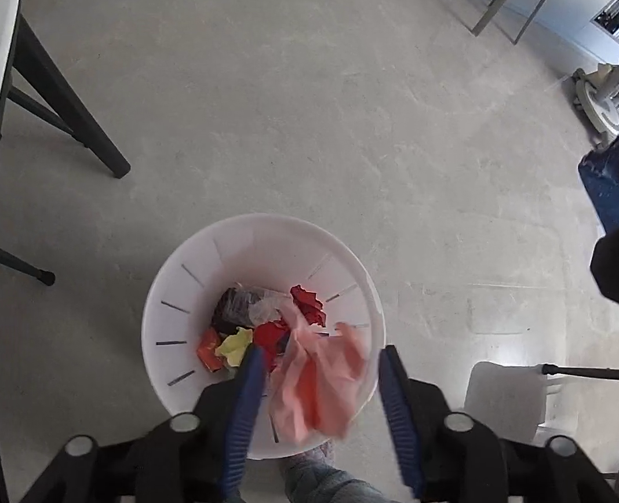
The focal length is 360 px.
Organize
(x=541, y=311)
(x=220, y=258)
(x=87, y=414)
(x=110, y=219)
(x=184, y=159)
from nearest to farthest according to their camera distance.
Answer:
(x=220, y=258) < (x=87, y=414) < (x=110, y=219) < (x=184, y=159) < (x=541, y=311)

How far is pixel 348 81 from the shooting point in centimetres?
107.7

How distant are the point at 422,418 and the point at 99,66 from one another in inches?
52.45

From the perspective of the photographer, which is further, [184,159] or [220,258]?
[184,159]

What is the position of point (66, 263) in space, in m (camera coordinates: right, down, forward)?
(-0.639, 0.021, 0.780)

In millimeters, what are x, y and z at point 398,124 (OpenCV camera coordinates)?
(280, -408, 1064)

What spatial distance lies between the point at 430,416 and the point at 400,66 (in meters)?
1.315

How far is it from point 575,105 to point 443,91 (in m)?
0.906

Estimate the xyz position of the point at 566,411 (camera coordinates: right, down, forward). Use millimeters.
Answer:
(969, 588, 985)

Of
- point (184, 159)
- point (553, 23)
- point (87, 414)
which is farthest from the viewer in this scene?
point (553, 23)

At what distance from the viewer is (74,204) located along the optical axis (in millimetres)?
821

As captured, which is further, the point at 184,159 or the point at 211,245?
the point at 184,159

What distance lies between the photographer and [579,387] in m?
1.014

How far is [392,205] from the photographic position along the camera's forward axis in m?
0.984

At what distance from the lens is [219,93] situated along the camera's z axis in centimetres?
98.6

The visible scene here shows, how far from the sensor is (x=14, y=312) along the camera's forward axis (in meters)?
0.714

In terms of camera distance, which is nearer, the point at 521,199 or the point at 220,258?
the point at 220,258

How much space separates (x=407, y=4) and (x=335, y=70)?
63.4 centimetres

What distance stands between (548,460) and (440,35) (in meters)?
1.607

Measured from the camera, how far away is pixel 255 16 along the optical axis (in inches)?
43.22

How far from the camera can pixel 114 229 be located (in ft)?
2.717

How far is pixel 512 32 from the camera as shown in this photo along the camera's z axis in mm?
1379

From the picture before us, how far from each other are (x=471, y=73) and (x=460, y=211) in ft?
2.151
